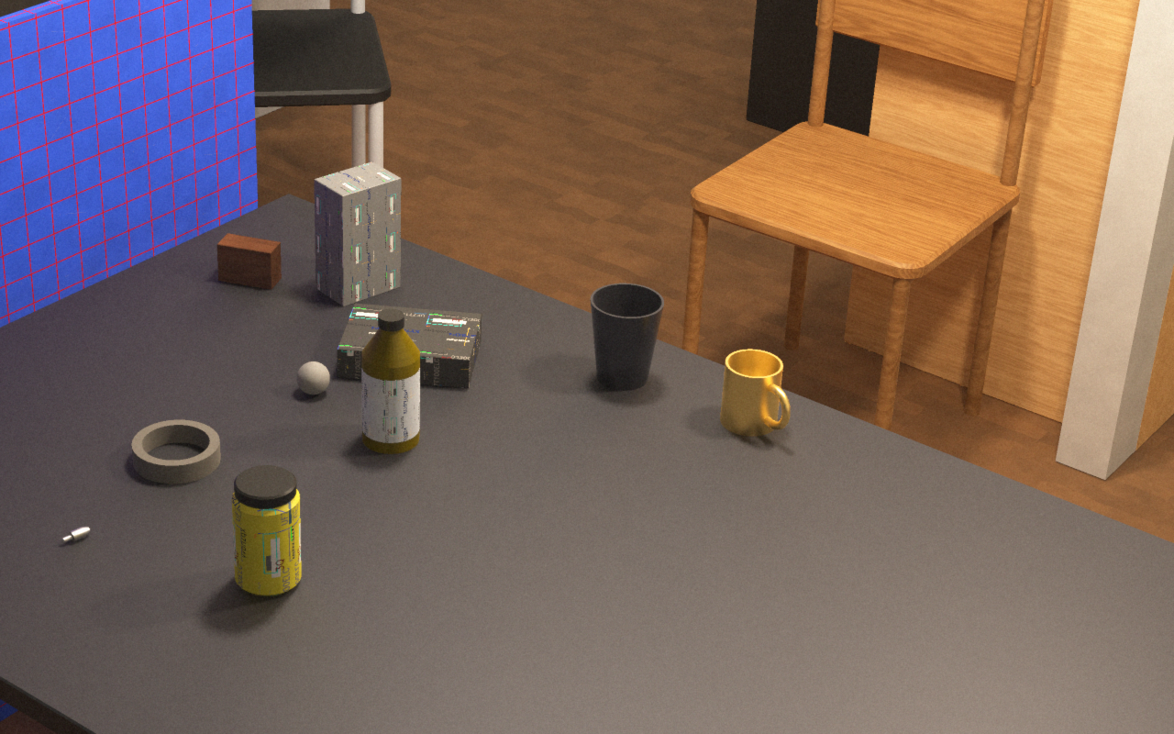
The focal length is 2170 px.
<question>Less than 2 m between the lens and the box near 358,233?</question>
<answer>no</answer>
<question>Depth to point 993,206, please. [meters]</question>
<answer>3.64 m</answer>
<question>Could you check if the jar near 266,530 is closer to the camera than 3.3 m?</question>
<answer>yes</answer>
